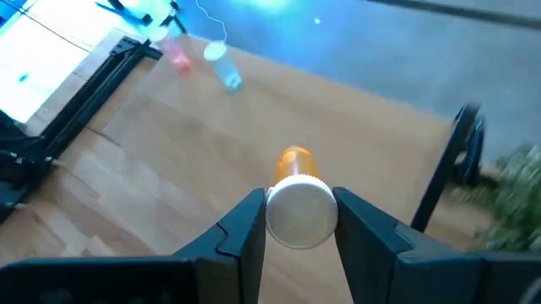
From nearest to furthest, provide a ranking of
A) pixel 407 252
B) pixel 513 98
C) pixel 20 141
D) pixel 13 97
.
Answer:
pixel 407 252, pixel 20 141, pixel 13 97, pixel 513 98

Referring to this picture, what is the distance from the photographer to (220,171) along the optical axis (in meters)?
0.313

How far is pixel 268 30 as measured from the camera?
5.905 ft

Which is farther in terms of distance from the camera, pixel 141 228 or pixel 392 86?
pixel 392 86

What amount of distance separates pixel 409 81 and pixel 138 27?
204.8cm

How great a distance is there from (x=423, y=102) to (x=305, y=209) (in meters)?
1.448

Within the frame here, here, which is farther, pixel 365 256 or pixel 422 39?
pixel 422 39

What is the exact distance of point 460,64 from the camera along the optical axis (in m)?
1.376

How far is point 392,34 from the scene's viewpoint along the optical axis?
1.552 meters

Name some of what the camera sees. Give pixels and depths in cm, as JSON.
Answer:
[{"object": "orange bottle", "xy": [297, 198], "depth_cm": 9.6}]

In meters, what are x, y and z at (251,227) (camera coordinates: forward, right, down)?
(0.072, -0.006, 0.020)

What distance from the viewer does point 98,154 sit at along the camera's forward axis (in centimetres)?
57.0

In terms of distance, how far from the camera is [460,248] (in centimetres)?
35.7

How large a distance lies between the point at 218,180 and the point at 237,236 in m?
0.248

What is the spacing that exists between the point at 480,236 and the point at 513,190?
6.01 inches

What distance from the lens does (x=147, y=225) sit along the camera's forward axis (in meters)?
0.475

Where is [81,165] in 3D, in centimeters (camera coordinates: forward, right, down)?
(56.8, -40.5, 2.7)

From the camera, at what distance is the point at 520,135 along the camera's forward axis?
45.88 inches
